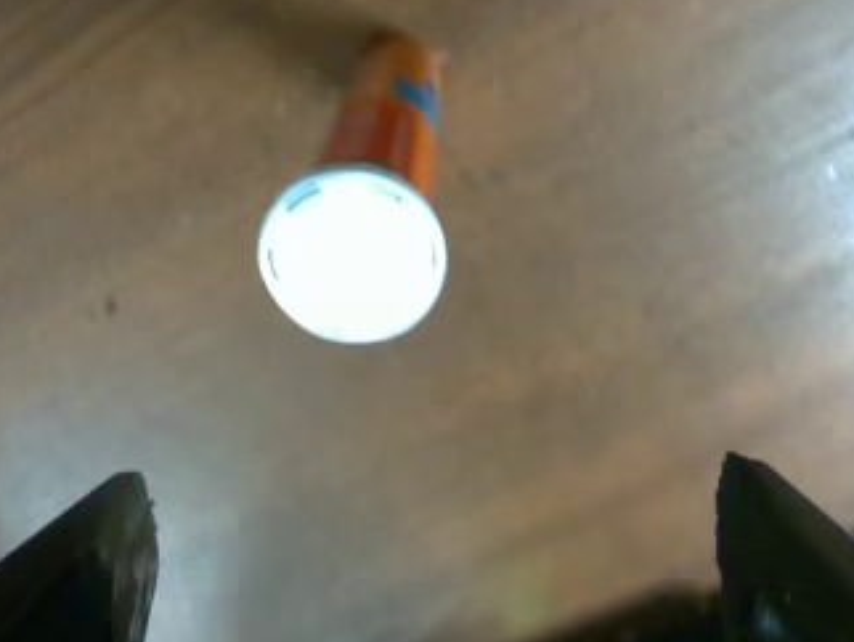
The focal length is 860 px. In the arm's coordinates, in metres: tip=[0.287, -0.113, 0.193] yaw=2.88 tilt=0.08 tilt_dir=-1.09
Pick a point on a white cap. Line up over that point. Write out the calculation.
White cap: at (351, 232)
Where the gripper would land: (423, 254)
Gap right in the picture ≈ -0.014 m
Gap up in the picture ≈ 0.005 m
Picture right, in the arm's axes = (cos(yaw), sin(yaw)) = (cos(2.88), sin(2.88)) = (-0.966, 0.259)
Picture up, in the arm's axes = (-sin(yaw), cos(yaw)) = (-0.259, -0.966)
Move = gap right · picture right + gap up · picture up = -0.014 · (-0.966, 0.259) + 0.005 · (-0.259, -0.966) = (0.012, -0.008) m
New position = tip + move = (0.287, -0.113) + (0.012, -0.008) = (0.299, -0.121) m
Distance to move = √(0.012² + (-0.008)²) = 0.014 m
Lined up already (within 0.02 m)? 0.014 < 0.02, so yes
